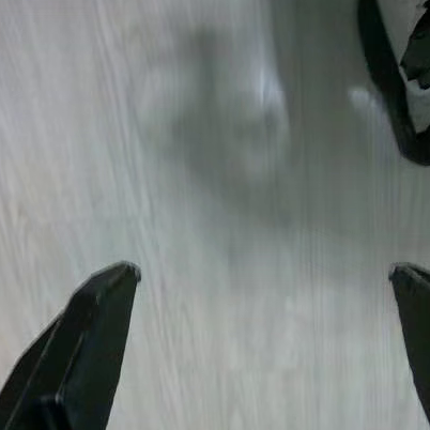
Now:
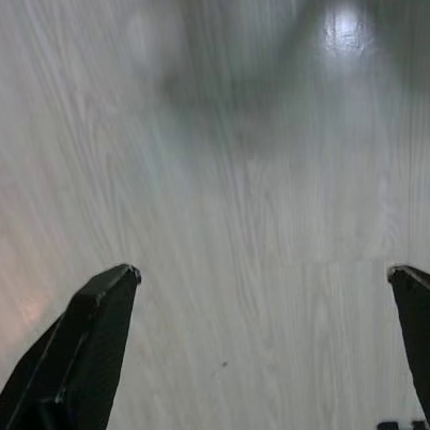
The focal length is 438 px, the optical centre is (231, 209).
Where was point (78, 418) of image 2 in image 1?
on the gripper
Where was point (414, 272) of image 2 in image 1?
on the gripper
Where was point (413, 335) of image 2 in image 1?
on the gripper
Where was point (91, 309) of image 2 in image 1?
on the gripper
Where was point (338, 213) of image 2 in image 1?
[247, 329]
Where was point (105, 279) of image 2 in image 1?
on the gripper
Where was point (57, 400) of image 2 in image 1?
on the gripper
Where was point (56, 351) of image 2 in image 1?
on the gripper
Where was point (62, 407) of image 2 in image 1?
on the gripper
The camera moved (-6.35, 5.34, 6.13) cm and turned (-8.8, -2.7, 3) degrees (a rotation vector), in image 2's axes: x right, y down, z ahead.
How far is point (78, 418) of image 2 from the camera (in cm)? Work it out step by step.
Same point in image 1: it moves with the camera, so can't triangulate
Depth ≈ 7.0 cm
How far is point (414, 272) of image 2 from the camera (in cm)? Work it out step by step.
Same point in image 1: it moves with the camera, so can't triangulate
Depth ≈ 10.2 cm
